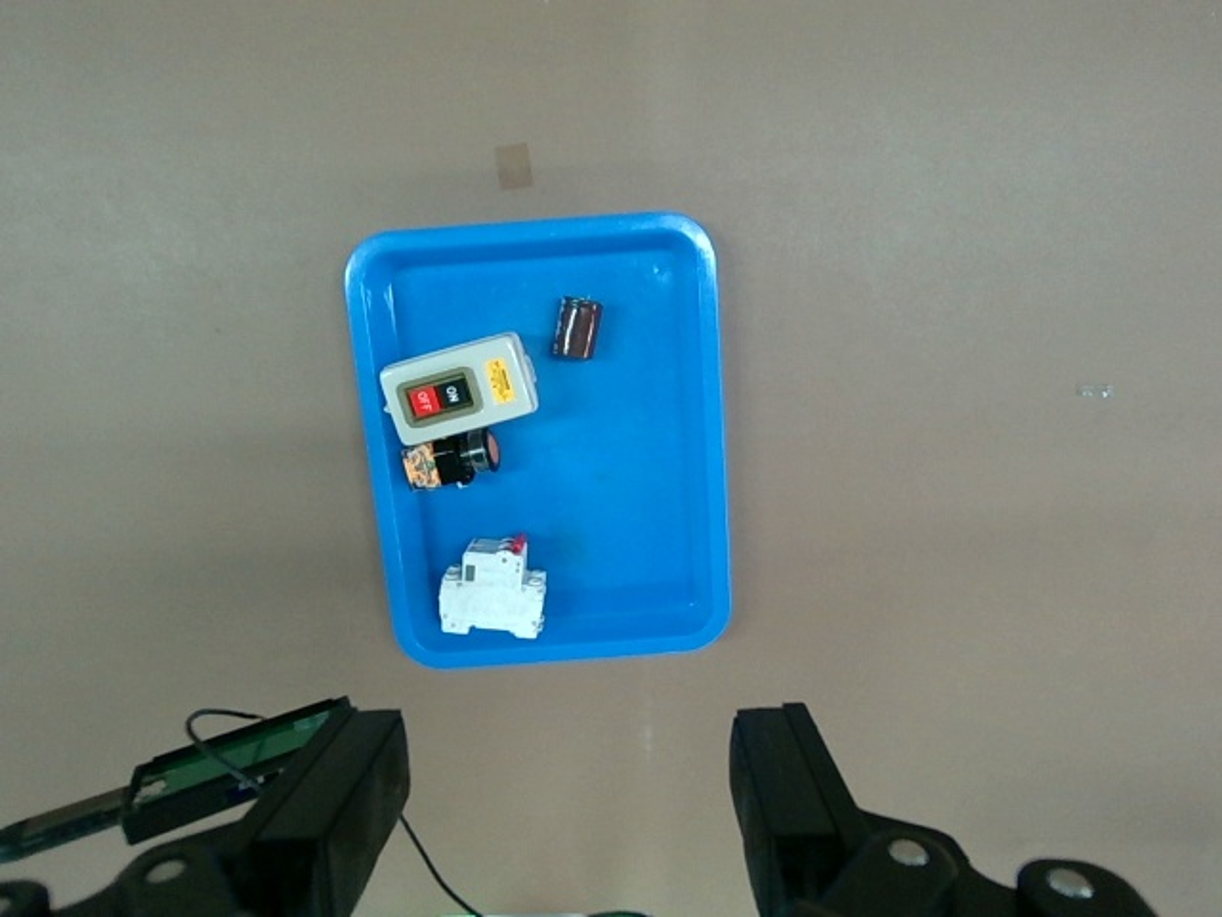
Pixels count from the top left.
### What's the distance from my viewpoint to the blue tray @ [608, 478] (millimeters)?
about 584 mm

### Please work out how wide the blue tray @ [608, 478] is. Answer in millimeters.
about 262 mm

